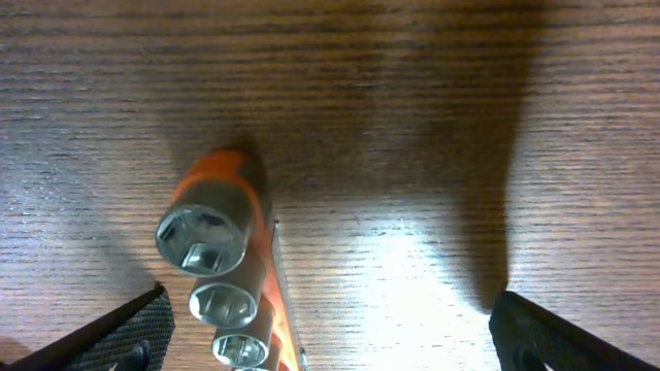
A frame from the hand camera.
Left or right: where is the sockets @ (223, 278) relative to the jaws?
That's left.
